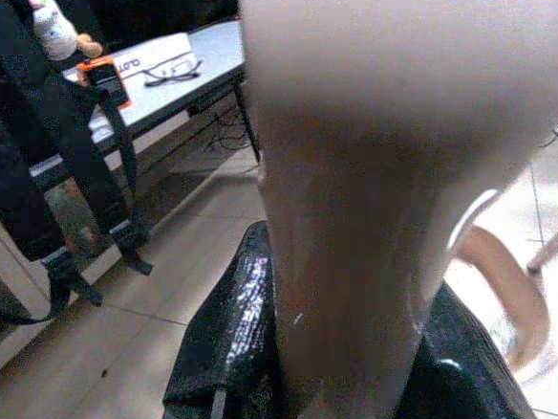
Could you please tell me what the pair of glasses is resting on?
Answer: The table
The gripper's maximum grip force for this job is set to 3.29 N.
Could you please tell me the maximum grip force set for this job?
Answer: 3.29 N
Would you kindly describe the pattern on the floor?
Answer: The floor is made of light tiles with thin, darker lines between them.
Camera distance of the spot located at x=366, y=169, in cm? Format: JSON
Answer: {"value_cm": 4.8}
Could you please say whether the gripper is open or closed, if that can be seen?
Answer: It can't be clearly seen
